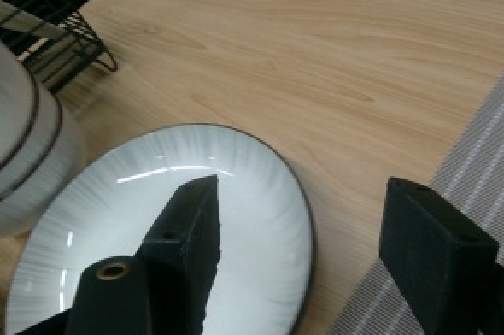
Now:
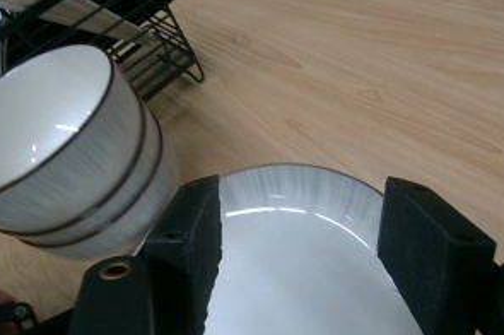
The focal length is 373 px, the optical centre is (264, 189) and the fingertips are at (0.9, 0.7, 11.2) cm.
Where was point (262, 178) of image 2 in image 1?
[159, 142]
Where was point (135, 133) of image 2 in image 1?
[27, 105]
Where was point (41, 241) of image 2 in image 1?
out of view
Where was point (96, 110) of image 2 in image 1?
out of view
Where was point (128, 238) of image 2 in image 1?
[34, 207]
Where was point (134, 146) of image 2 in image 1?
[26, 117]
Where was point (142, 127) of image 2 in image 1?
[35, 100]
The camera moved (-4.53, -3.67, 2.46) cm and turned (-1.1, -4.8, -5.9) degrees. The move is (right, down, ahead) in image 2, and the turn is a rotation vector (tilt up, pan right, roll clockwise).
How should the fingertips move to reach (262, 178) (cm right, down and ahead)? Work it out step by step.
Same point in image 1: (159, 142)
Lens distortion: small
Corrected for the turn = (159, 142) rotated by (1.1, 4.8, 5.9) degrees = (197, 127)
Disparity in x = 197 - 262 = -65 px
Pixels from centre = 197 - 264 = -67 px
Depth = (focal length · move right - pixels from centre · move ahead) / disparity = (373 · (-4.53) - (-67) · 2.46) / (-65) = (-1689.69 - (-164.82)) / (-65) = -1524.87 / (-65) = 23.5 cm
Right of the camera = (x - centre x) · depth / focal length = (262 - 264) · 23.5 / 373 = -0.1 cm
Down from the camera = (y - centre y) · depth / focal length = (178 - 189) · 23.5 / 373 = -0.7 cm
From the fingertips = (right, down, depth) - fingertips = (-0.1, -0.7, 23.5) - (0.9, 0.7, 11.2) = (-1.0, -1.4, 12.3) cm
If I closed now, would that point be between the fingertips? no
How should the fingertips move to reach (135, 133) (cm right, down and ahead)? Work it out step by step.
Same point in image 1: (27, 105)
Lens distortion: small
Corrected for the turn = (27, 105) rotated by (1.1, 4.8, 5.9) degrees = (77, 80)
Disparity in x = 77 - 135 = -58 px
Pixels from centre = 77 - 264 = -187 px
Depth = (focal length · move right - pixels from centre · move ahead) / disparity = (373 · (-4.53) - (-187) · 2.46) / (-58) = (-1689.69 - (-460.02)) / (-58) = -1229.67 / (-58) = 21.2 cm
Right of the camera = (x - centre x) · depth / focal length = (135 - 264) · 21.2 / 373 = -7.3 cm
Down from the camera = (y - centre y) · depth / focal length = (133 - 189) · 21.2 / 373 = -3.2 cm
From the fingertips = (right, down, depth) - fingertips = (-7.3, -3.2, 21.2) - (0.9, 0.7, 11.2) = (-8.2, -3.9, 10.0) cm
If I closed now, would that point be between the fingertips? no
